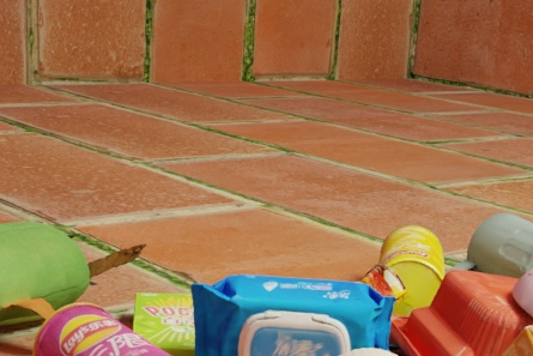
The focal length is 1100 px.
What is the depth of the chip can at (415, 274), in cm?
108.1
